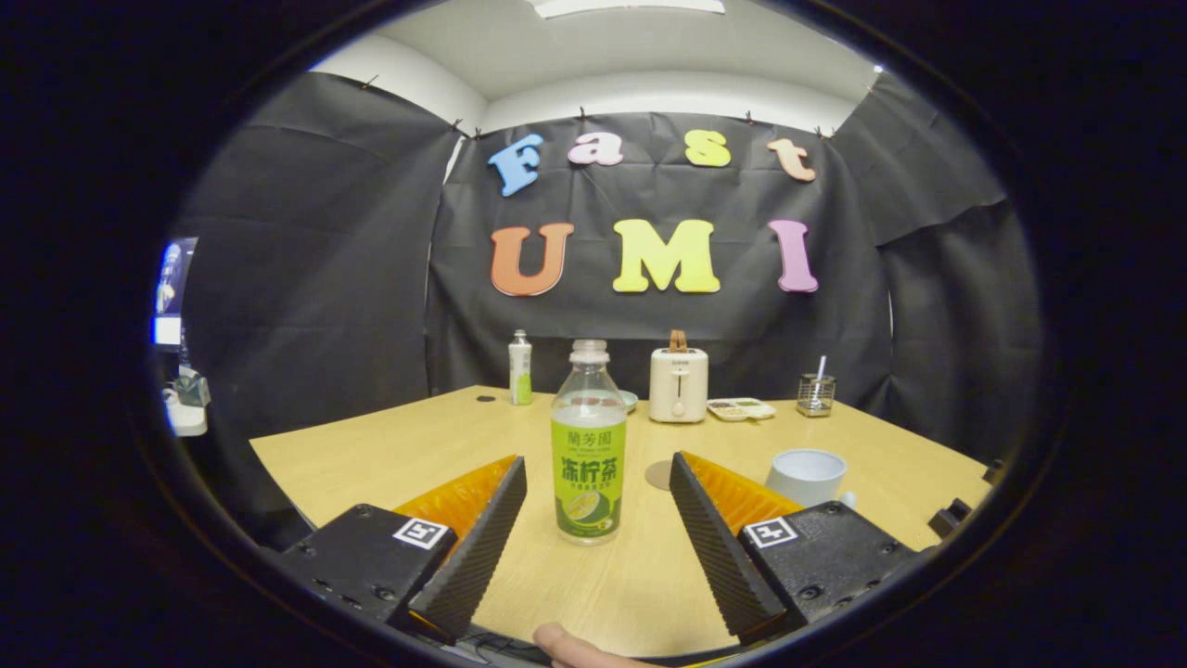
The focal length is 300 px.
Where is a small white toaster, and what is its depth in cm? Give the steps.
Location: (678, 400)
Edge pixels: (650, 384), (707, 386)
Size in the image = √((707 − 650)² + (386 − 384)²) = 57 px
Actual size ≈ 11.8 cm
Distance from the camera = focal length × actual size / size in the image = 300 × 11.8 / 57 = 62.1 cm
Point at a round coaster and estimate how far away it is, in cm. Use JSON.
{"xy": [657, 474], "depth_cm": 34.8}
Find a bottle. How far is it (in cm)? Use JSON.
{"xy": [587, 406], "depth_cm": 20.4}
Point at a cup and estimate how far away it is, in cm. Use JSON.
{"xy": [822, 471], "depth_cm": 17.4}
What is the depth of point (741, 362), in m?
0.834
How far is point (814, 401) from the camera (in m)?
0.541
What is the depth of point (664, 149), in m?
0.929
